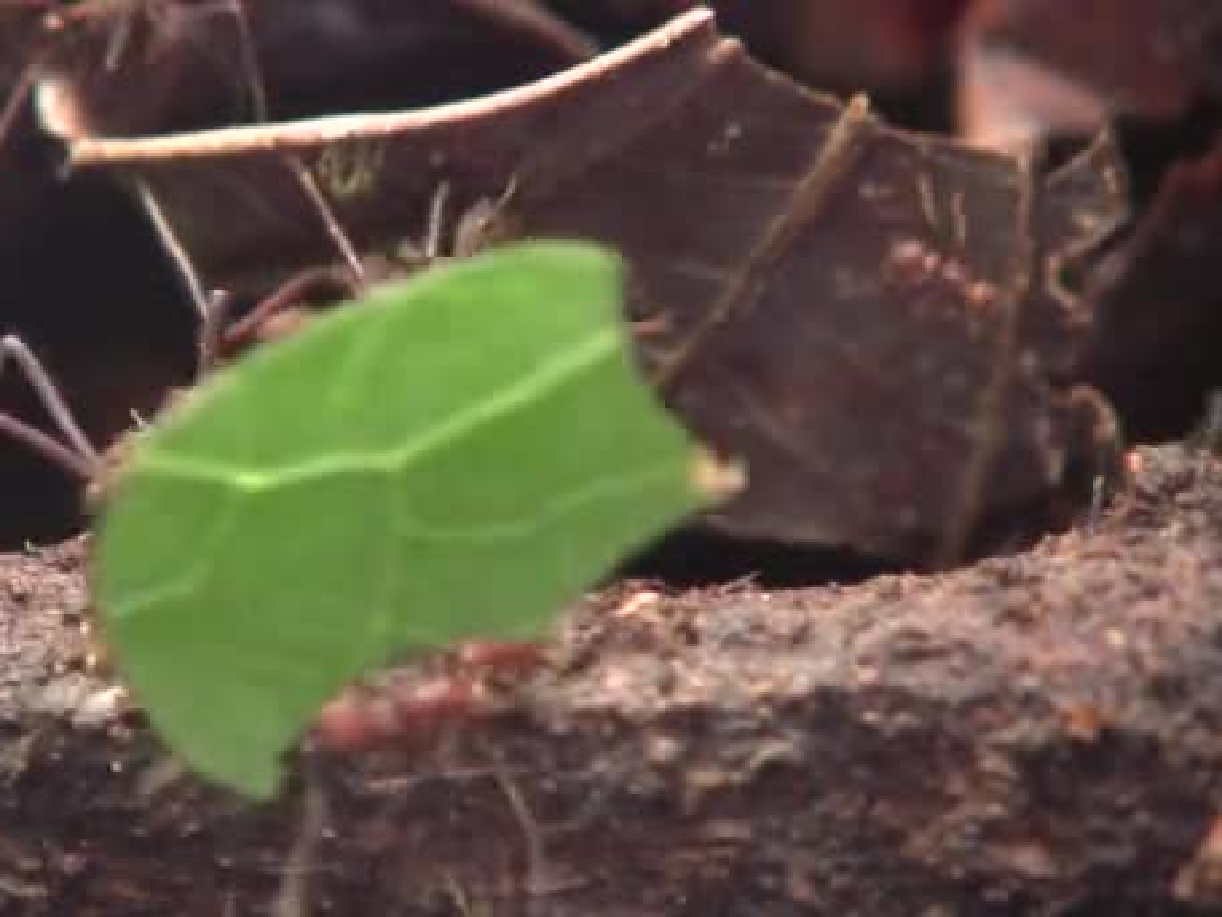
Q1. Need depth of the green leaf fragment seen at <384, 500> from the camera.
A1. About 7.3 cm.

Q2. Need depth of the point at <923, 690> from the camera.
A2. About 8.0 cm.

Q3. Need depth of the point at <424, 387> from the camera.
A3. About 7.1 cm.

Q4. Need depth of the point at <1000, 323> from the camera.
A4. About 9.7 cm.

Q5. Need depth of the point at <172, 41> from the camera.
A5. About 10.2 cm.

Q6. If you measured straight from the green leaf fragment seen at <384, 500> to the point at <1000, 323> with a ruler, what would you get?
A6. approx 3.2 cm

